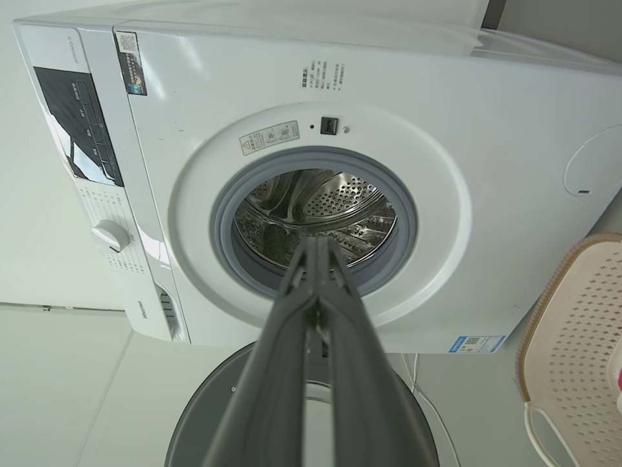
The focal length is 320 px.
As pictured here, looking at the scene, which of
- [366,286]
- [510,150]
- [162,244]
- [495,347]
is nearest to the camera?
[510,150]

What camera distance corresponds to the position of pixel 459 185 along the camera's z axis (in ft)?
1.545

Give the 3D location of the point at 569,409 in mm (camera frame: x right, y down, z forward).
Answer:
(387, 265, 464)

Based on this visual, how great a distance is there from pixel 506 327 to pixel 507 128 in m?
0.476

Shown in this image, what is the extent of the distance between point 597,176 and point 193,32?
57.6cm

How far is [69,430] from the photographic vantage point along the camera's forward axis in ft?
3.815

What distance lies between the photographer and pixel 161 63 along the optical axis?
1.150 ft

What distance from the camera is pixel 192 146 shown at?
41.2cm

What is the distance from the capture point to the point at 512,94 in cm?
38.0

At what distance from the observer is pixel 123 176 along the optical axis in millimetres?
443

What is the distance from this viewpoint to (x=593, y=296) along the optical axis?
454 mm

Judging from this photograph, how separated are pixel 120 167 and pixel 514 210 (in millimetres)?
582

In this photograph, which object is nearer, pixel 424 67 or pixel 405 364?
pixel 424 67

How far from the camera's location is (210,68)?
35.4cm

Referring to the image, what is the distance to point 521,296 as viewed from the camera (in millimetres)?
623

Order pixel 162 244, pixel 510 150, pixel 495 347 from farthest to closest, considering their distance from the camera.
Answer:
pixel 495 347 > pixel 162 244 > pixel 510 150

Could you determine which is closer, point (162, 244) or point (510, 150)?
point (510, 150)

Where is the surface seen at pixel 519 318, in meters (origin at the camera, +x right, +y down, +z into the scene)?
(0.438, 0.179, 0.667)

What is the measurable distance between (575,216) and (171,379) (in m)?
1.402

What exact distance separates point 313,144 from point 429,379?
1.101m

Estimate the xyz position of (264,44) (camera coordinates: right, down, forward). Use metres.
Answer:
(-0.051, -0.204, 0.341)

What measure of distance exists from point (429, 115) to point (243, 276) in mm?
411

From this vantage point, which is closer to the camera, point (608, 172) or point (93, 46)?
point (93, 46)
